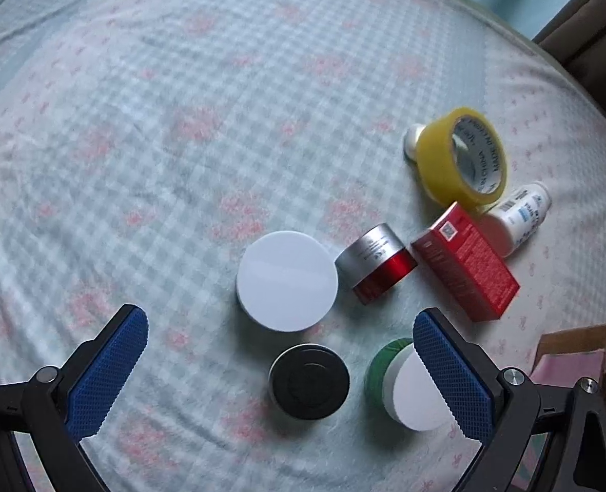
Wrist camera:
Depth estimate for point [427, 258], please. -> 0.266 metres
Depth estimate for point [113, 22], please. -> 0.286 metres
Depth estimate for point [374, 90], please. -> 0.308 metres
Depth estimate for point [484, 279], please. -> 0.234 metres
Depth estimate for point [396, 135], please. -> 0.298 metres
